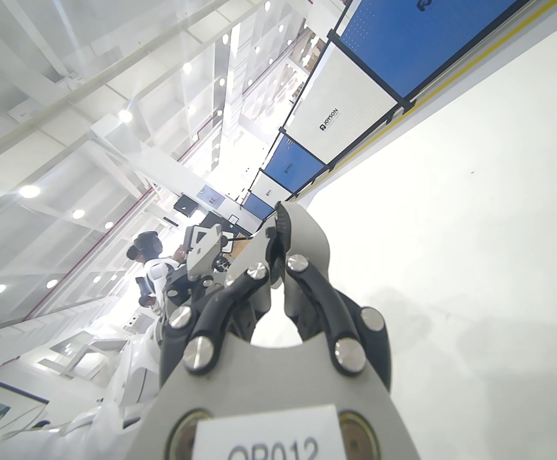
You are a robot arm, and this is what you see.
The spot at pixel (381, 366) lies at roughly 6.1 cm from the camera.
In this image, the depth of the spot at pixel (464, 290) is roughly 17.7 cm.
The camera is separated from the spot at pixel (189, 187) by 436.5 cm.
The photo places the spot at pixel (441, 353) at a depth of 16.3 cm.
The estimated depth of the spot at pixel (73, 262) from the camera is 480.1 cm.
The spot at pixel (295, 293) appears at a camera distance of 8.7 cm.
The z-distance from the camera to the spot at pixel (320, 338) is 6.6 cm.
